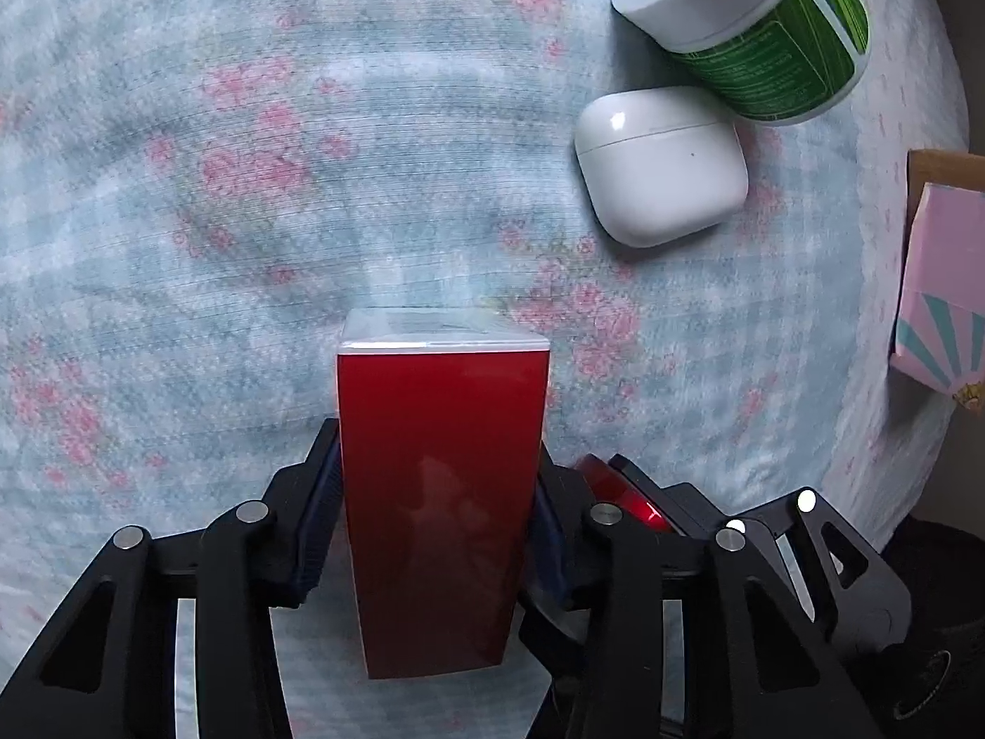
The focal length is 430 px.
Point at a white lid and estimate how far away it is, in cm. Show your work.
Pixel: (373, 331)
Edge pixels: (343, 331), (525, 328)
Span in the image = √((525 − 343)² + (331 − 328)²) = 182 px
Actual span ≈ 4.0 cm
Distance from the camera = focal length × actual span / span in the image = 430 × 4.0 / 182 = 9.5 cm
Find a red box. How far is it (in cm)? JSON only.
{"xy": [439, 394], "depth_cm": 8.2}
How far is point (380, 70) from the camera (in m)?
0.092
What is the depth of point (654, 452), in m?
0.138
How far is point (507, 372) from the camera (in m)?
0.082
